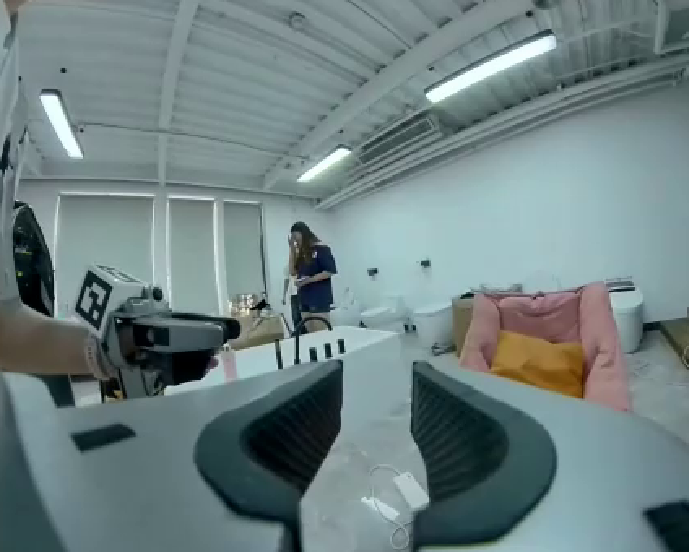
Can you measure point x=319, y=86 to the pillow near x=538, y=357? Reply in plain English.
The distance of point x=319, y=86 from the pillow near x=538, y=357 is about 2.75 m.
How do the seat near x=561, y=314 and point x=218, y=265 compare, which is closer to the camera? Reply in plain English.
The seat near x=561, y=314 and point x=218, y=265 differ in depth, and the closer of them is the seat near x=561, y=314.
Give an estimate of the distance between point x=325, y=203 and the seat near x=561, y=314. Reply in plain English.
Point x=325, y=203 and the seat near x=561, y=314 sit about 4.50 m from each other.
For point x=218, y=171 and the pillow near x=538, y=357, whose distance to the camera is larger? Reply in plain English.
Of point x=218, y=171 and the pillow near x=538, y=357, the more remote from the camera is point x=218, y=171.
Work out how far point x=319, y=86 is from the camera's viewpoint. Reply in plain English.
The z-distance from the camera to point x=319, y=86 is 2.05 m.
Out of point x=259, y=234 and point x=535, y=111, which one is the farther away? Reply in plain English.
Of the two, point x=259, y=234 and point x=535, y=111, the farther is point x=259, y=234.
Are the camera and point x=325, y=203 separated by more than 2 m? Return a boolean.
true
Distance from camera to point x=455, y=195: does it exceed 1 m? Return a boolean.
true
